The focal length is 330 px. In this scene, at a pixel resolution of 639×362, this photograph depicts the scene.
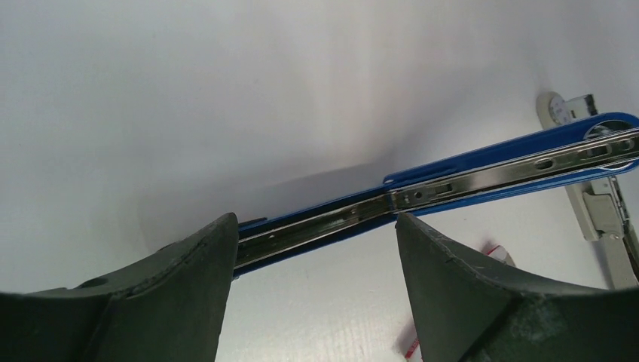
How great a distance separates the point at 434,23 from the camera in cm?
27.0

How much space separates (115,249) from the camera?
0.162 m

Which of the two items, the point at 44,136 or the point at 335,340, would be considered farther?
the point at 335,340

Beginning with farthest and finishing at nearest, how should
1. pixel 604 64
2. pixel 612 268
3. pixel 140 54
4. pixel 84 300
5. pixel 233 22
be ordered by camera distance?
1. pixel 604 64
2. pixel 612 268
3. pixel 233 22
4. pixel 140 54
5. pixel 84 300

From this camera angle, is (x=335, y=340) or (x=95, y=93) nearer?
(x=95, y=93)

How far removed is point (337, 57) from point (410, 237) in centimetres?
15.0

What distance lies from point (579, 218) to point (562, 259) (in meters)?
0.048

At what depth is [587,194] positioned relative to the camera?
0.307 meters

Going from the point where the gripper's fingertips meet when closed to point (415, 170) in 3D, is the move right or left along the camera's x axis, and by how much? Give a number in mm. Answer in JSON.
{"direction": "right", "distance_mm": 55}

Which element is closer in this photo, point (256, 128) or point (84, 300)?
point (84, 300)

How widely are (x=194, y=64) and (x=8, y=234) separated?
0.402ft

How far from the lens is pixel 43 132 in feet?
0.510

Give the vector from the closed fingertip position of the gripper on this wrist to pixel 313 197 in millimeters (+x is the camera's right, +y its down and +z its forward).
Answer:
(-3, -9, 59)

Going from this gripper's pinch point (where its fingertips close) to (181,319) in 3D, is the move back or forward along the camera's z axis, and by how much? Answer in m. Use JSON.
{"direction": "back", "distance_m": 0.061}

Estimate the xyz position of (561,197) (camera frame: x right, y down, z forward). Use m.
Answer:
(0.232, 0.014, 0.311)

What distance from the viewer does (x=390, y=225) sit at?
0.752ft

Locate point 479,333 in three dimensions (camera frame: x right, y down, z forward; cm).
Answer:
(3.6, 3.4, 7.3)

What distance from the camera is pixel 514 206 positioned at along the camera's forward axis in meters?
0.283

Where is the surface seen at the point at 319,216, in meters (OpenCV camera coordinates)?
(-0.001, 0.017, 0.176)

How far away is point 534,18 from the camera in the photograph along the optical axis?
0.328 metres

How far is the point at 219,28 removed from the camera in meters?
0.196

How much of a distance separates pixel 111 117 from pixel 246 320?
13.1cm

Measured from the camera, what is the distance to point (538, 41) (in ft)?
1.068

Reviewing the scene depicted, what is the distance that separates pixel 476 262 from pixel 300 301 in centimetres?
13.2

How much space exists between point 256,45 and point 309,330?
0.180 m

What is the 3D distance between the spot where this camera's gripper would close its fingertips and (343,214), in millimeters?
33

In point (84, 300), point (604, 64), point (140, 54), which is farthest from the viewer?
point (604, 64)
